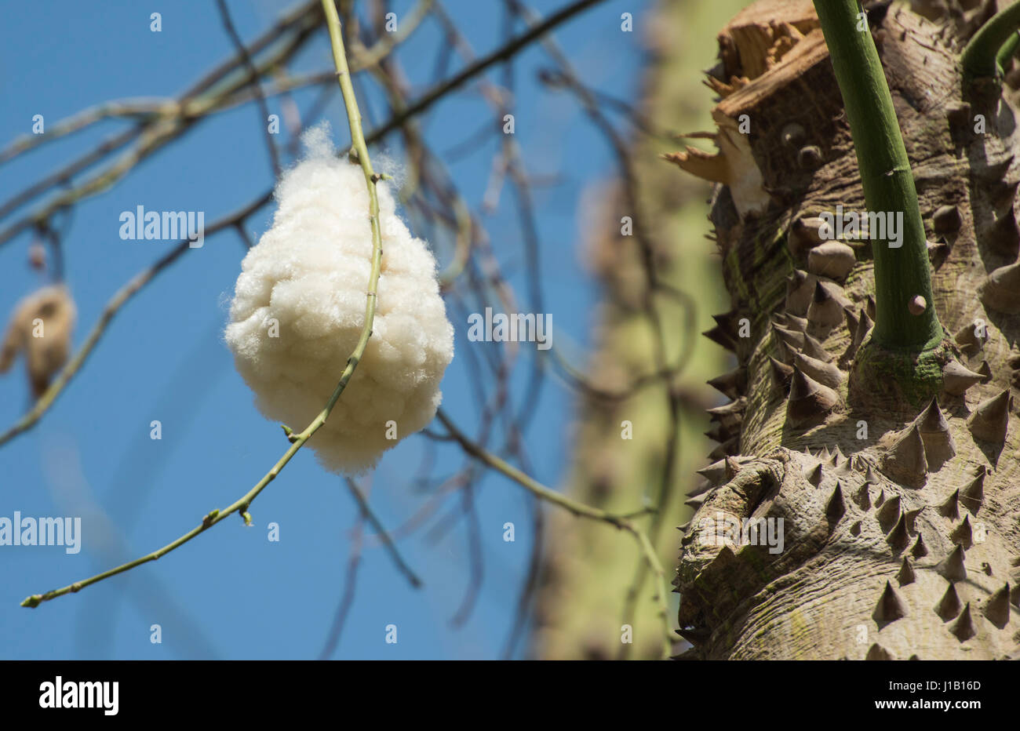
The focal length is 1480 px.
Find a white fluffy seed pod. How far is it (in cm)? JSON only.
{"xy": [329, 315], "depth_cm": 61.5}
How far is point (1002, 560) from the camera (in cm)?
59.5
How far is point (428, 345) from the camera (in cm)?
63.1
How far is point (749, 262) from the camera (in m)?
0.75
